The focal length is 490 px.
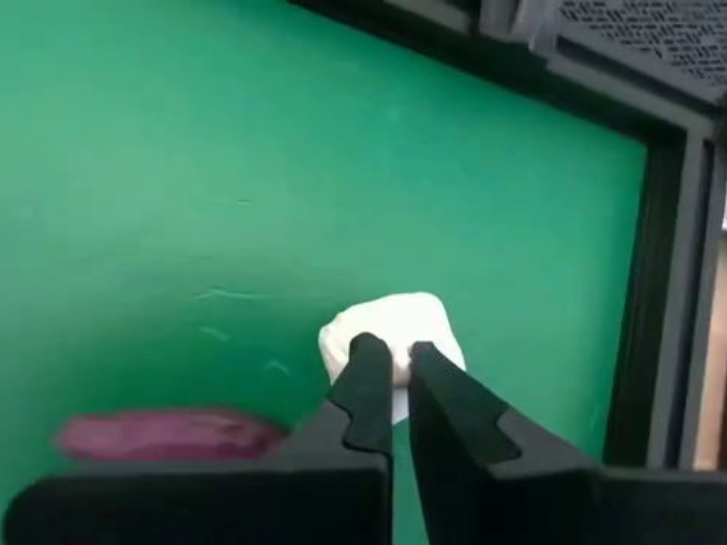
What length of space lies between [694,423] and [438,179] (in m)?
0.114

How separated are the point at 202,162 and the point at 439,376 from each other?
92 millimetres

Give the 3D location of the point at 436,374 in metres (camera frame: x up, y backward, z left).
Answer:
(-0.018, -0.086, -0.013)

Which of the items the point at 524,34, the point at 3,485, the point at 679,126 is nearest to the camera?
the point at 3,485

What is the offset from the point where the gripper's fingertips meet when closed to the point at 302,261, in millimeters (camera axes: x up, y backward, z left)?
(22, -31, 28)

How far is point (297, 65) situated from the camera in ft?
0.478

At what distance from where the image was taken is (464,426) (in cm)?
6.8

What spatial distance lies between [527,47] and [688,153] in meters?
0.070

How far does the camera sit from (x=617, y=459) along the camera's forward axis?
0.511 feet

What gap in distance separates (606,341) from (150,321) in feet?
0.474

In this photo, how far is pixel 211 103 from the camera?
0.453 feet

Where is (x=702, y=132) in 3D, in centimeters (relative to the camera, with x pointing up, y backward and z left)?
(4.8, -16.7, -11.7)

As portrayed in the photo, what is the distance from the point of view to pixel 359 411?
71mm

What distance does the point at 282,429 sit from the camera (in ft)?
0.429

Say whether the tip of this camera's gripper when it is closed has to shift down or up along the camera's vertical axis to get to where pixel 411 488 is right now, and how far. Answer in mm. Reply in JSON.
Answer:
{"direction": "down", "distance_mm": 44}

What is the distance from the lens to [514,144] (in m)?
0.163

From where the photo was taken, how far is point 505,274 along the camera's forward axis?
0.514 ft

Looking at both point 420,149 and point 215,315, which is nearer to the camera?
point 215,315

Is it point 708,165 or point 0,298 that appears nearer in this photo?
point 0,298

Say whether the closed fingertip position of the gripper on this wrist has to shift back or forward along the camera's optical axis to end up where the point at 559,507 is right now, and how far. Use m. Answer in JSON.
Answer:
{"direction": "back", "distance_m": 0.067}

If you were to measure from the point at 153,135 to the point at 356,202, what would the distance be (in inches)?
2.34

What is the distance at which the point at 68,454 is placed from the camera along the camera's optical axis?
117 millimetres

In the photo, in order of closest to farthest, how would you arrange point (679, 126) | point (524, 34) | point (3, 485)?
point (3, 485), point (524, 34), point (679, 126)

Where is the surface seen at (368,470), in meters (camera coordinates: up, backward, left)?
(-0.014, -0.035, 0.000)

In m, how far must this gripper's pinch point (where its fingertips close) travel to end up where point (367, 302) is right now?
0.037

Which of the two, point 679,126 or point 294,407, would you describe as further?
point 679,126

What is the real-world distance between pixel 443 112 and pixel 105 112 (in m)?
0.099
